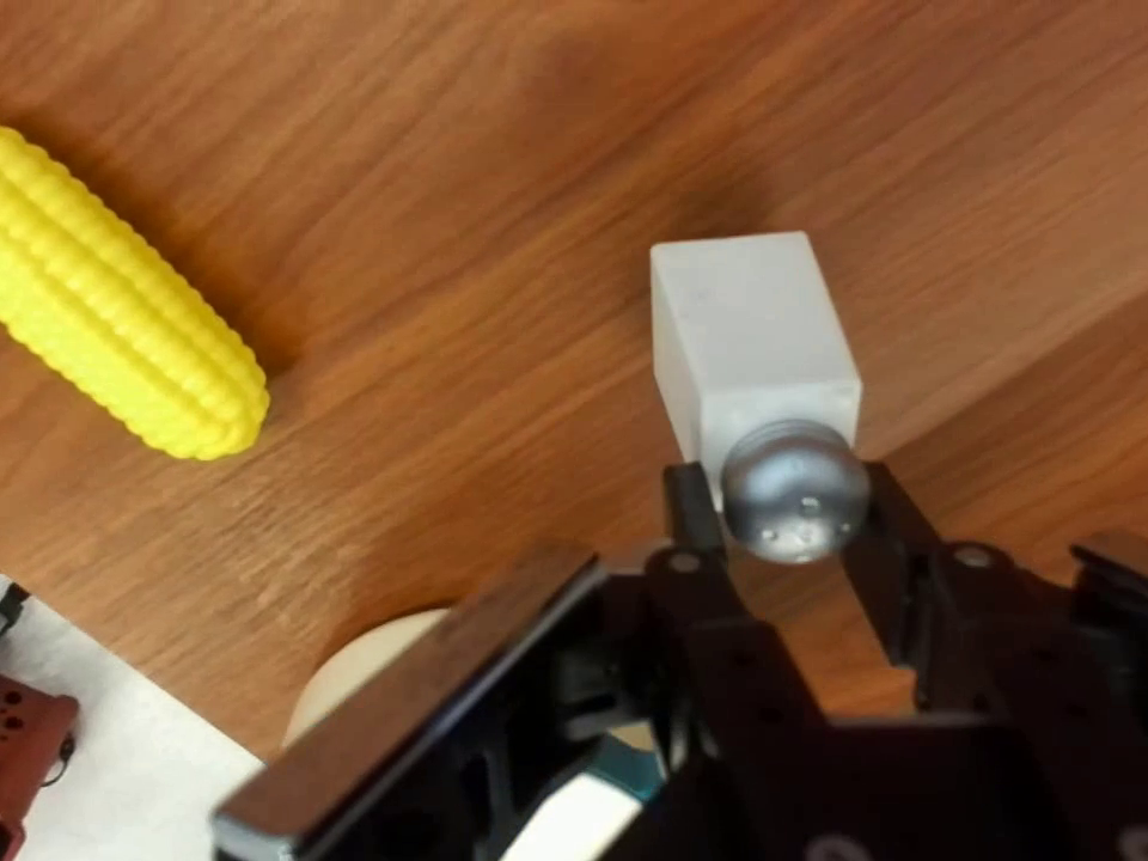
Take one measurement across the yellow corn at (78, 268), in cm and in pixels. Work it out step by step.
Actual size ≈ 3.5 cm
Edges: (15, 339), (122, 220)
Apparent size = √((122 − 15)² + (339 − 220)²) = 160 px
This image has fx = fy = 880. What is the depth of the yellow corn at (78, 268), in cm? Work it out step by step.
Depth = focal length × actual size ÷ apparent size = 880 × 3.5 ÷ 160 = 19.2 cm
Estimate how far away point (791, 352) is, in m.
0.16
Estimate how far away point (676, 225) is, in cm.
20.5
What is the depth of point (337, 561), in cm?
25.0
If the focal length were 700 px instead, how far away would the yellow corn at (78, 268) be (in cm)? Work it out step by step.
Depth = focal length × actual size ÷ apparent size = 700 × 3.5 ÷ 160 = 15.3 cm
